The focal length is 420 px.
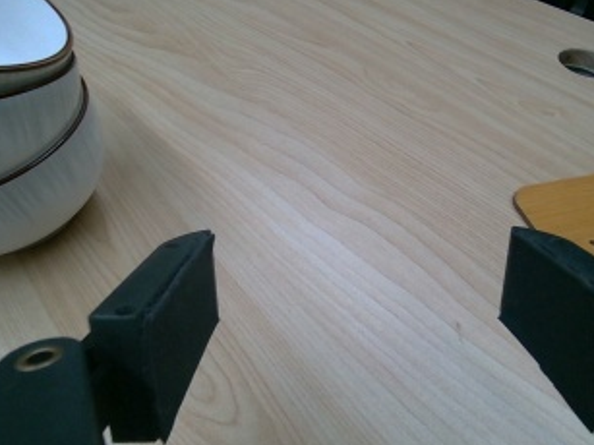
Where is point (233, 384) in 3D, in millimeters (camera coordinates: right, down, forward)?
(-27, 69, 180)

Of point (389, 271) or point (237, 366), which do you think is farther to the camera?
point (389, 271)

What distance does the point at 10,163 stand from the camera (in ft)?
0.552

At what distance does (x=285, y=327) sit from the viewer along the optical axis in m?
0.196

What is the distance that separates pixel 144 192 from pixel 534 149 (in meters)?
0.254

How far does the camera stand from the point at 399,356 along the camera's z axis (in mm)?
186

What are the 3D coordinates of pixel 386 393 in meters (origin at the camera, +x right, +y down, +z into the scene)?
(0.038, 0.073, 0.176)

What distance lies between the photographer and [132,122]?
0.295 metres

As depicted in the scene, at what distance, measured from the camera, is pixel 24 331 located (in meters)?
0.198

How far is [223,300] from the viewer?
8.11 inches

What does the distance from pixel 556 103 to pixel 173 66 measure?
0.301 meters

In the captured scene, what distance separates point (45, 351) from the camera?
0.065 metres

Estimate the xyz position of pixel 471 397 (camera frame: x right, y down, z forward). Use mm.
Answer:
(74, 75, 174)

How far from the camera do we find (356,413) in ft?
0.563

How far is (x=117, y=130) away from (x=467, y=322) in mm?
247

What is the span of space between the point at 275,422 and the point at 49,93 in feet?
0.522

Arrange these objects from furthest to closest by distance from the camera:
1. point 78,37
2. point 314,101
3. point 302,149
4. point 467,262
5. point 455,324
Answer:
point 78,37, point 314,101, point 302,149, point 467,262, point 455,324

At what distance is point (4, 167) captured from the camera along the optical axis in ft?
0.549

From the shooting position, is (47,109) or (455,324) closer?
(47,109)

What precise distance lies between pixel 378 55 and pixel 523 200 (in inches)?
7.17

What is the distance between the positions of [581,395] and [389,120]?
24.8cm

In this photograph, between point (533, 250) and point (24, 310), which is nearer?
point (533, 250)

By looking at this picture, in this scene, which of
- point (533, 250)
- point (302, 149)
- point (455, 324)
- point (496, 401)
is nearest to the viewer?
point (533, 250)
